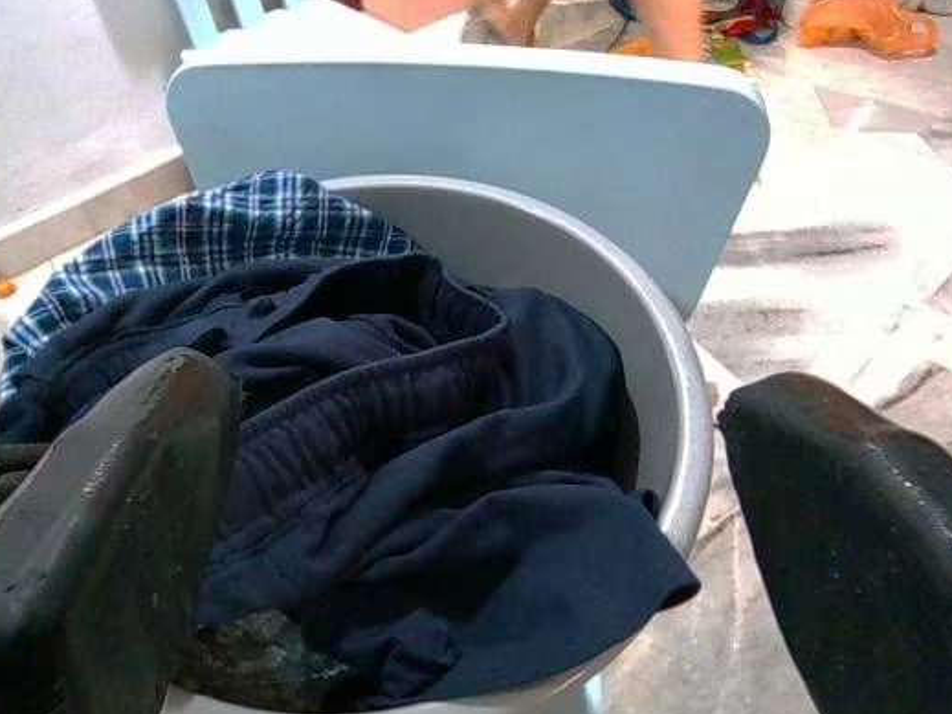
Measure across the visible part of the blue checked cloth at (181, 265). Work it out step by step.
True size ≈ 20.6 cm
Edge pixels: (8, 330), (348, 203)
Size in the image = √((348 - 8)² + (330 - 203)²) = 363 px
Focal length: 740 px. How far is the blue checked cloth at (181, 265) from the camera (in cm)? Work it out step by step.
Depth = focal length × true size / size in the image = 740 × 20.6 / 363 = 42.0 cm
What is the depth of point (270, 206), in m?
0.455
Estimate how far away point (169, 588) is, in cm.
7.8
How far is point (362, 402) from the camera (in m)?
0.324
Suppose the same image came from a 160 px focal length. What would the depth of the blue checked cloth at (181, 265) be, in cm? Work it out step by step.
Depth = focal length × true size / size in the image = 160 × 20.6 / 363 = 9.1 cm
